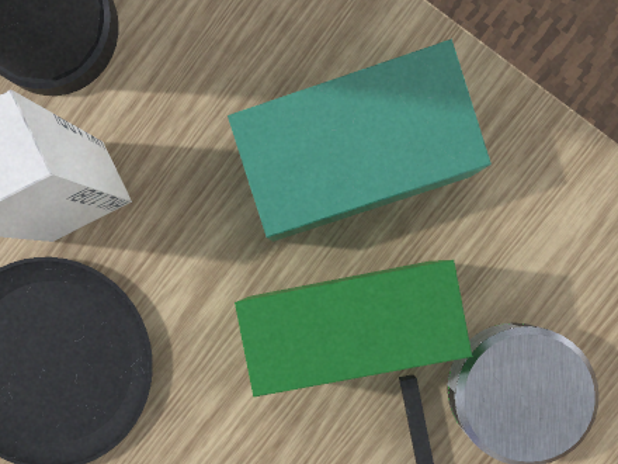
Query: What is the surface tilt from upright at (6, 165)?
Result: 90 degrees
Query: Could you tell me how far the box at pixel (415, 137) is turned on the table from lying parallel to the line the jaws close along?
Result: 17 degrees
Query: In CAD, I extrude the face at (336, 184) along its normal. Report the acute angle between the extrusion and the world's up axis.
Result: 0 degrees
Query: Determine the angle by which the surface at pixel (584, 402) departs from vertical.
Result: 90 degrees
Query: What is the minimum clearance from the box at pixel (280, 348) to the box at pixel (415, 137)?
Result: 32 mm
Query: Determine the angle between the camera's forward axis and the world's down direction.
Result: 3 degrees
